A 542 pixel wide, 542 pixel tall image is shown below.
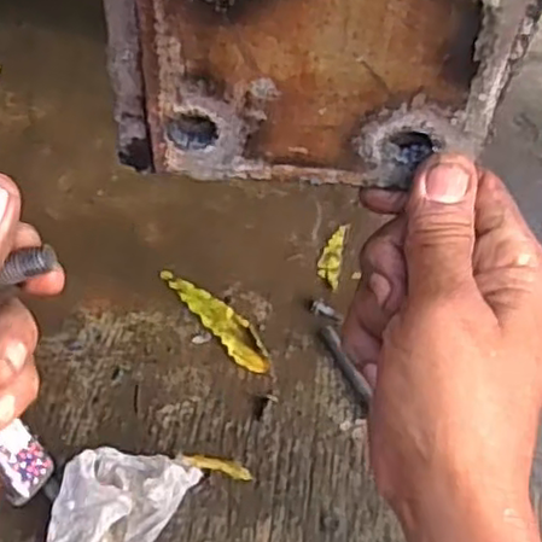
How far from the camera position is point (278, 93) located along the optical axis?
264 millimetres

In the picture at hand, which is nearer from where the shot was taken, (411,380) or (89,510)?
(411,380)

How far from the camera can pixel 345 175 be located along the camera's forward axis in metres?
0.30

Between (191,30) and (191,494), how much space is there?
642mm

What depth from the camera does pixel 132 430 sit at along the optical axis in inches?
33.62

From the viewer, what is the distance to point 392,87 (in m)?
0.26

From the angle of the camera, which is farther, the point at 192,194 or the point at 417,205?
the point at 192,194

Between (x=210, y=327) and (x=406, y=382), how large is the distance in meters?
0.69

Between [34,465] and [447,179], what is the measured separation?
18.0cm

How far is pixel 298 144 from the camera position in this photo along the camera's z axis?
0.932 ft

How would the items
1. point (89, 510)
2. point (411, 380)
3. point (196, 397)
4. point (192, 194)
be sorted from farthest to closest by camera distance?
1. point (192, 194)
2. point (196, 397)
3. point (89, 510)
4. point (411, 380)

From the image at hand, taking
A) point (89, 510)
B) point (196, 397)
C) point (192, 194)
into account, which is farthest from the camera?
point (192, 194)

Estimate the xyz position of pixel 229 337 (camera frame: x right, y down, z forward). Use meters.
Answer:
(-0.050, 0.078, 0.947)

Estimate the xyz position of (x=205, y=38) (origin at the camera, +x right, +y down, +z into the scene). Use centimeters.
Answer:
(-2.1, -7.4, 24.6)

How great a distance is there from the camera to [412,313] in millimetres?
272

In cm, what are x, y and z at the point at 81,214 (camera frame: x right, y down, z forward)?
(-26.1, -7.8, 107.0)

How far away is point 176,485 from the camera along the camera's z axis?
2.487 feet

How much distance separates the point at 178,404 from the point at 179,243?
24.8cm

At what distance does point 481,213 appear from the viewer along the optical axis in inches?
11.66

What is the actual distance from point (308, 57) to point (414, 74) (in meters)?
0.04

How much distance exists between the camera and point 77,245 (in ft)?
3.37

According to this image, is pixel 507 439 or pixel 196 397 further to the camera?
pixel 196 397

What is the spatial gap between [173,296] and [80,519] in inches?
12.76
